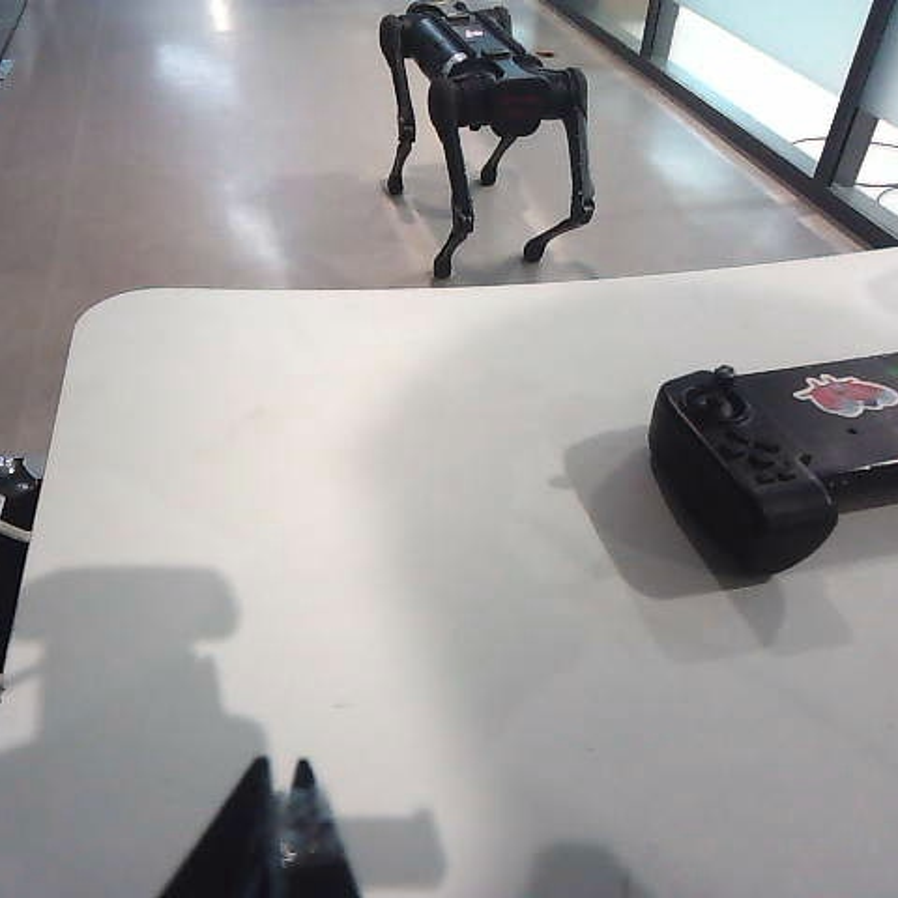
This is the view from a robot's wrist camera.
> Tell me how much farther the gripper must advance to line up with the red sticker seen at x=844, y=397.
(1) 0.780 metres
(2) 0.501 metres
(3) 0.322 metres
3
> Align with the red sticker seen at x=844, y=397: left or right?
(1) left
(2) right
2
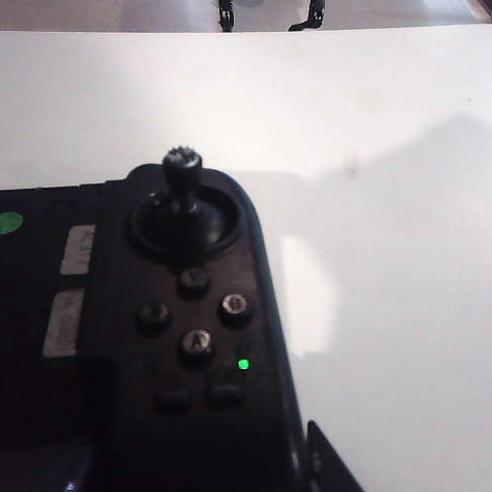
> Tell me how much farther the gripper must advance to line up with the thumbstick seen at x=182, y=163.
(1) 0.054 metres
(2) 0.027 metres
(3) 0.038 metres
3
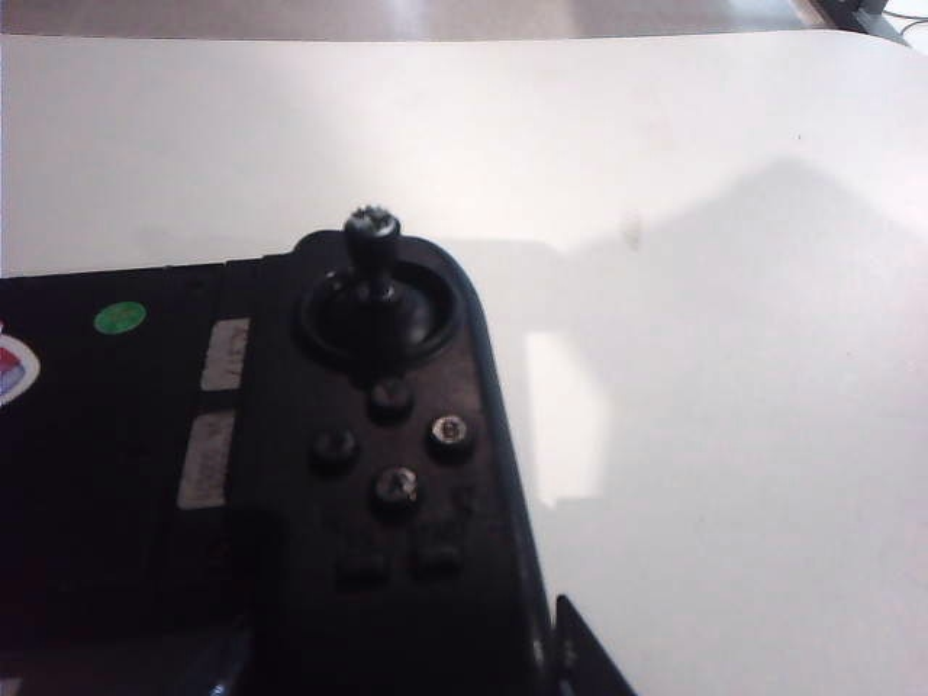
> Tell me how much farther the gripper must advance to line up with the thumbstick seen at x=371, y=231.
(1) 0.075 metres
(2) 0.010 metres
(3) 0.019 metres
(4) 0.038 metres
4
